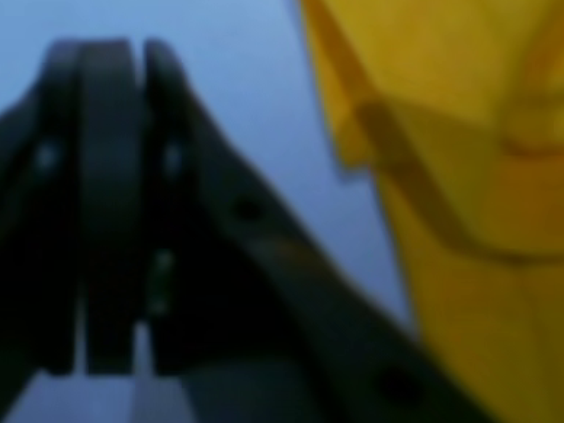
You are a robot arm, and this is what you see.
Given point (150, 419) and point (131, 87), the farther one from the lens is point (150, 419).
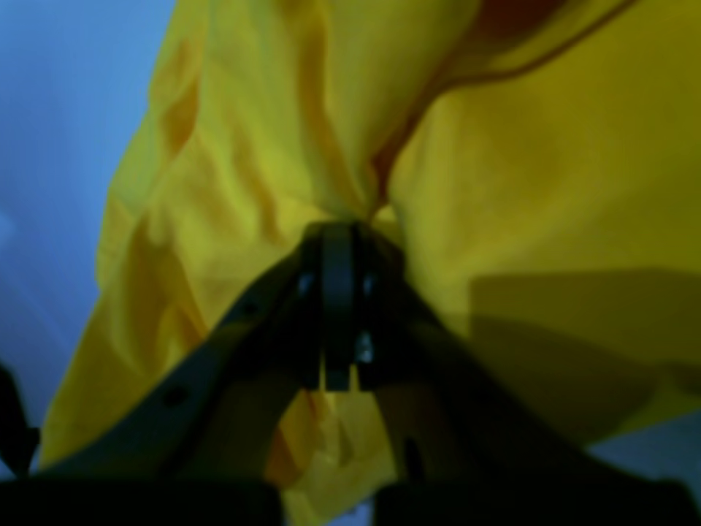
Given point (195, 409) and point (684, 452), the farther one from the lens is point (684, 452).
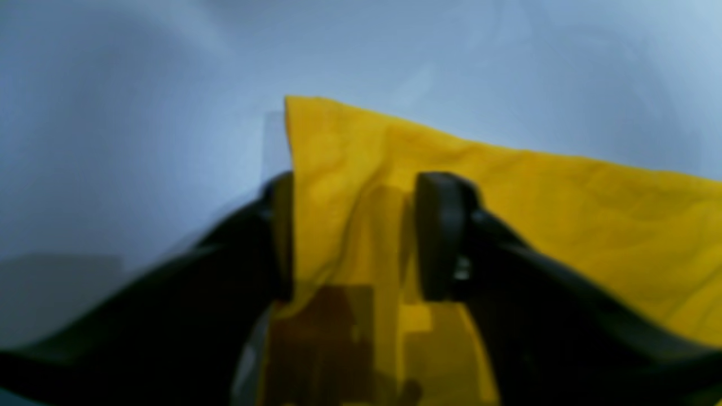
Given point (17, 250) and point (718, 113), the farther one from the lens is point (718, 113).
